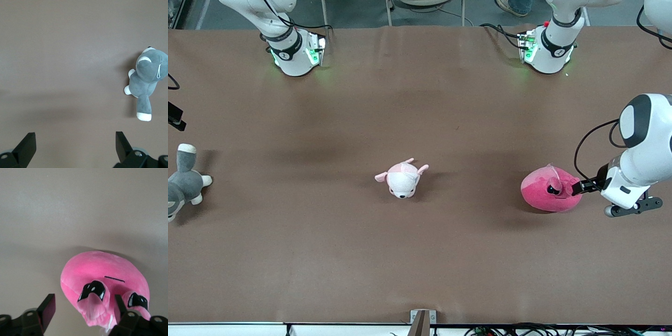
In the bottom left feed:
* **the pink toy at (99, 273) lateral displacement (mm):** right: 21
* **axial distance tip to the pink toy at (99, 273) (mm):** 65
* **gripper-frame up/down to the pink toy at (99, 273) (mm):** up: 23
